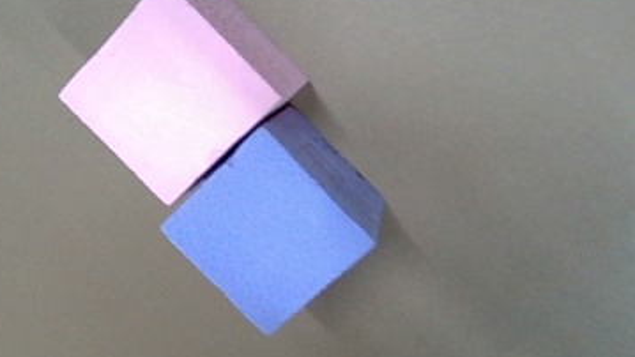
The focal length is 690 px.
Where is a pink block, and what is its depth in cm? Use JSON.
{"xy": [184, 78], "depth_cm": 24.6}
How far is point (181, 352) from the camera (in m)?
0.34
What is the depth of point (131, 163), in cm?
25.7
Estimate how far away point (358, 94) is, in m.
0.30
